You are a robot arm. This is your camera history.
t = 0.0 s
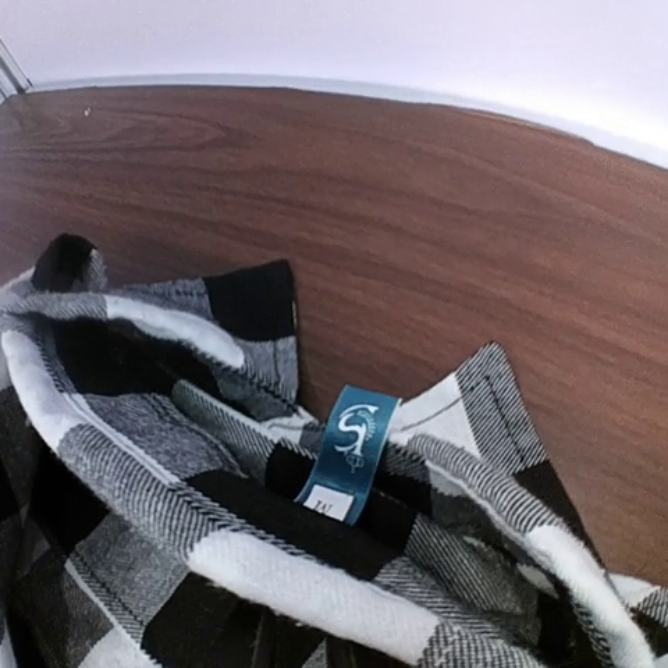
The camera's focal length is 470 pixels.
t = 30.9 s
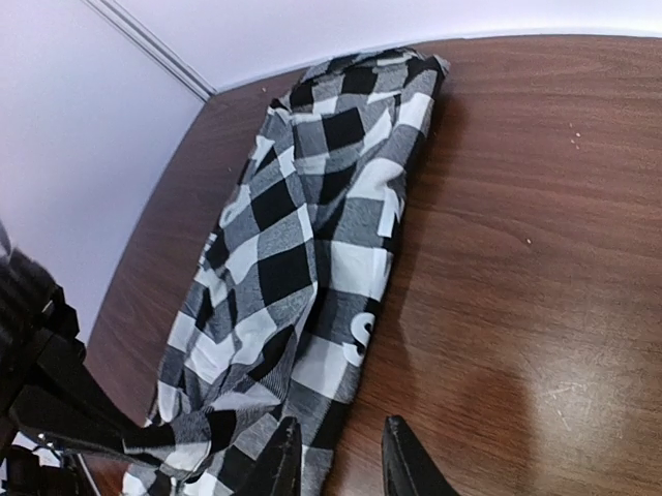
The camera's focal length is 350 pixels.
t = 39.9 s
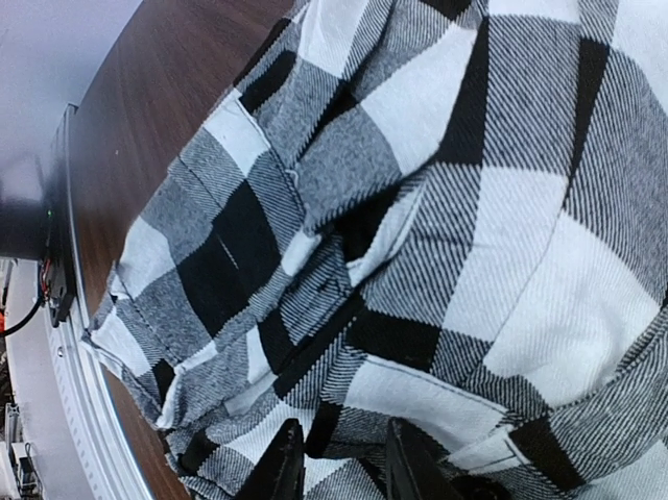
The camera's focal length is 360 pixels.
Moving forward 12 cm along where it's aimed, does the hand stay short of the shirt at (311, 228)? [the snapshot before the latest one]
Yes
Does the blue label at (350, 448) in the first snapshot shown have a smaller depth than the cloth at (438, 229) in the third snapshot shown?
No
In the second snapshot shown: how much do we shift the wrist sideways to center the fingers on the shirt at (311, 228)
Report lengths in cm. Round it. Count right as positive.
-2
